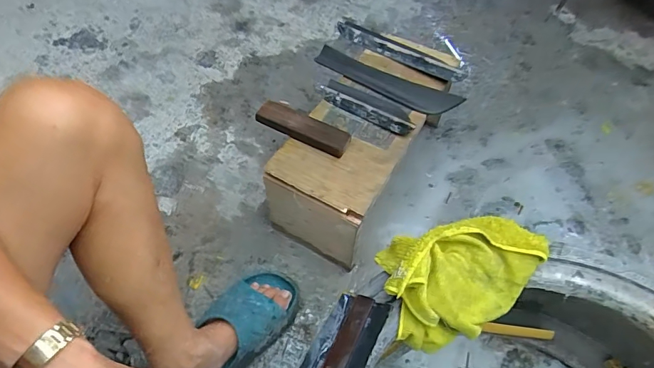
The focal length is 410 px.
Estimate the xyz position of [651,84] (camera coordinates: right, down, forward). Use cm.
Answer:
(76.8, -23.5, 98.0)

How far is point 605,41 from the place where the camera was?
3.547 feet

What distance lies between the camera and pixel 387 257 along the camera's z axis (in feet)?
1.712

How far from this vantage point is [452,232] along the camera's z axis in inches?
19.01

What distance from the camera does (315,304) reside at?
71.4 centimetres

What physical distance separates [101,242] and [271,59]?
2.493 ft

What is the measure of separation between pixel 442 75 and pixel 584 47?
0.593 m

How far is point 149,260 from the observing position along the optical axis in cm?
47.3

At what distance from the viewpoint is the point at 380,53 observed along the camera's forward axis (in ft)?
2.636

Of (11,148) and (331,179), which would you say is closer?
(11,148)

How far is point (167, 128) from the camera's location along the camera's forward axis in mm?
937

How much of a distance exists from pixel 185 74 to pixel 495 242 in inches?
34.06

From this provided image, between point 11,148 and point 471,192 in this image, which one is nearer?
point 11,148

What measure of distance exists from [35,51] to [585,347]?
4.596 feet

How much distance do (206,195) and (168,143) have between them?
6.68 inches

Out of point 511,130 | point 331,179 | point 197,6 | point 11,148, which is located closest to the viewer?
point 11,148

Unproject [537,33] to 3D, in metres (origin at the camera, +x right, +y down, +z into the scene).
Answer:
(0.556, -0.396, 1.094)

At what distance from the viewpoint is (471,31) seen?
112.3 cm

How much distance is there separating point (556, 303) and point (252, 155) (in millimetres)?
635

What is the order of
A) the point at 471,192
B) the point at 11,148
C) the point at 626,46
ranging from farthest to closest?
the point at 626,46, the point at 471,192, the point at 11,148

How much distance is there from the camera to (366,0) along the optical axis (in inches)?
48.27

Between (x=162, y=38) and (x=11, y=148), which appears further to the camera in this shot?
(x=162, y=38)

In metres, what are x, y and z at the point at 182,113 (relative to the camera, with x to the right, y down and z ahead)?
(-0.341, -0.167, 0.974)
